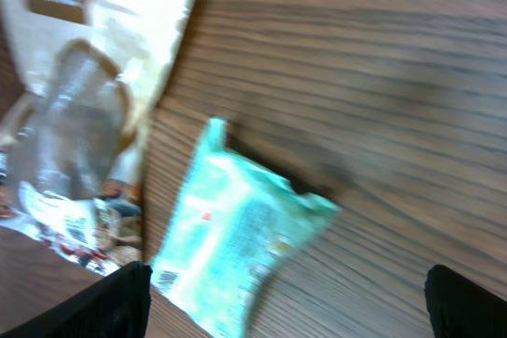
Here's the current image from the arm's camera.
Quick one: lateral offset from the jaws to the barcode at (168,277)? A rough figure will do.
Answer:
The arm's lateral step to align the jaws with the barcode at (168,277) is 76 mm to the left.
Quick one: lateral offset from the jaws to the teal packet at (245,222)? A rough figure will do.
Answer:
The arm's lateral step to align the jaws with the teal packet at (245,222) is 25 mm to the left.
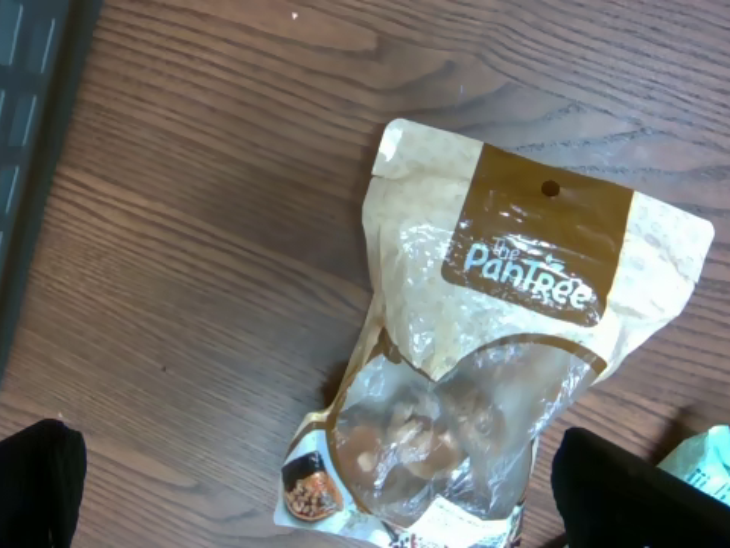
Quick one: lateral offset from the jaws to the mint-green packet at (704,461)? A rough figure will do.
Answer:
The arm's lateral step to align the jaws with the mint-green packet at (704,461) is 180 mm to the right.
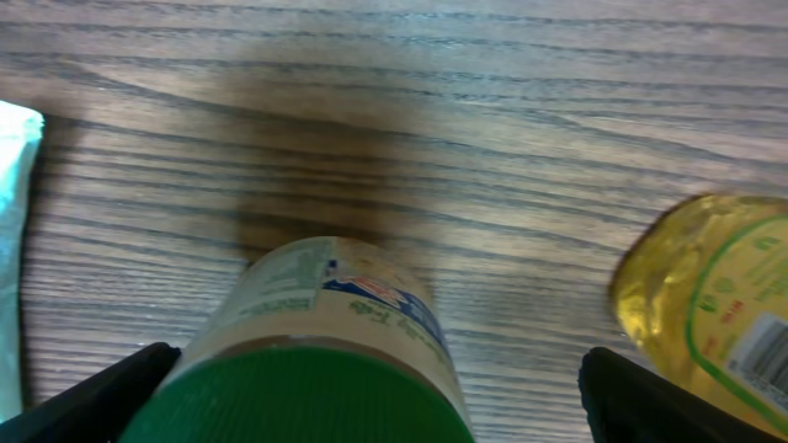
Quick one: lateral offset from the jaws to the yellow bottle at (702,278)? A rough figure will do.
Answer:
The arm's lateral step to align the jaws with the yellow bottle at (702,278) is 83 mm to the right.
